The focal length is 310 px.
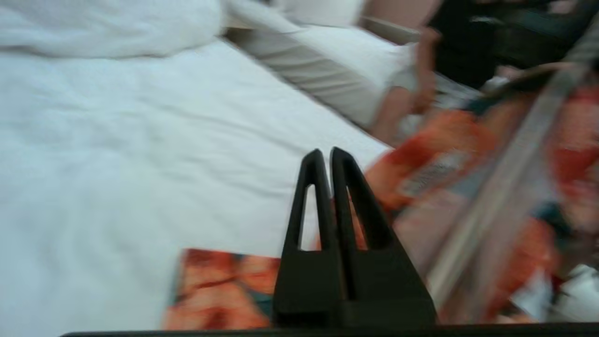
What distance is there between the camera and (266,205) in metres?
0.494

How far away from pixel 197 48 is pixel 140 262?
86.3 cm

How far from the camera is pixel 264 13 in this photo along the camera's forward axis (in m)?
1.668

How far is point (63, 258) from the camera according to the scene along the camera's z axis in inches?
13.27

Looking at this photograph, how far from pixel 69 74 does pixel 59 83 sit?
0.162 feet

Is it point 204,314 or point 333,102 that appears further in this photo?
point 333,102

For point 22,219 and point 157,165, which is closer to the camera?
point 22,219

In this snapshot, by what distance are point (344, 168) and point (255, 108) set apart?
68.5cm

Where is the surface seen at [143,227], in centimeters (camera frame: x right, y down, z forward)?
(-20.3, 7.3, 39.3)

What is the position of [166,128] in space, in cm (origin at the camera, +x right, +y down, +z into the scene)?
(-26.0, -8.5, 59.3)

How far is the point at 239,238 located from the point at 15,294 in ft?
0.776

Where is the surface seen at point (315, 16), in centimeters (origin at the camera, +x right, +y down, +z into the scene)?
(10.2, -92.6, 179.0)

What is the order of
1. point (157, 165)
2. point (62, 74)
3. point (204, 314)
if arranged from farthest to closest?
point (62, 74) > point (157, 165) > point (204, 314)

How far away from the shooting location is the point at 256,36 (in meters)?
1.676

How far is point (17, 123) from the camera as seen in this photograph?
49.9cm

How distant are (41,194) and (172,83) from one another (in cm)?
44.5

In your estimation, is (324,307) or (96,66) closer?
(324,307)

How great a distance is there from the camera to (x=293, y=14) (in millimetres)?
1734

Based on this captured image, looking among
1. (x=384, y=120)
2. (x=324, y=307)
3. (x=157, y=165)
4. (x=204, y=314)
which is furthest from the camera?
(x=384, y=120)

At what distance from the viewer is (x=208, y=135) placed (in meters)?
0.607

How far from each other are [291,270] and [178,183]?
44.1 cm

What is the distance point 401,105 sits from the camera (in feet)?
4.396

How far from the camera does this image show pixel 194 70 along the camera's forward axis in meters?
0.860
